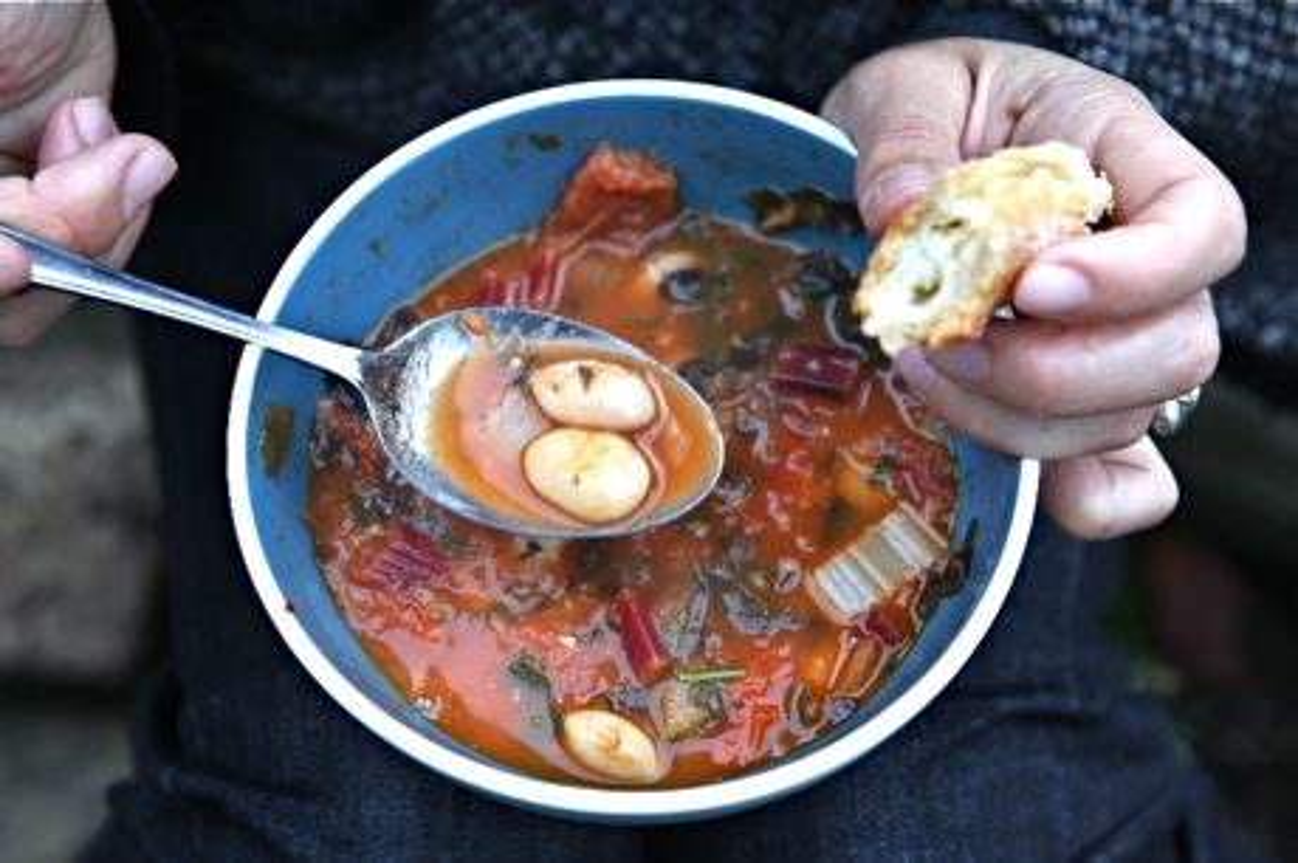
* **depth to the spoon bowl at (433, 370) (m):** 0.484
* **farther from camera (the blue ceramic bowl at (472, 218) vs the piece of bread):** blue ceramic bowl
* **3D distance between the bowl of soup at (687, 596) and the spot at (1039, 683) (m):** 0.094
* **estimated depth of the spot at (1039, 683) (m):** 0.527
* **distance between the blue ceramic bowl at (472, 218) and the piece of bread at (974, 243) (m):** 0.126
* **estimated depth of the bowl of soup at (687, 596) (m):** 0.475
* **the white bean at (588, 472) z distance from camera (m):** 0.469
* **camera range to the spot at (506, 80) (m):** 0.534
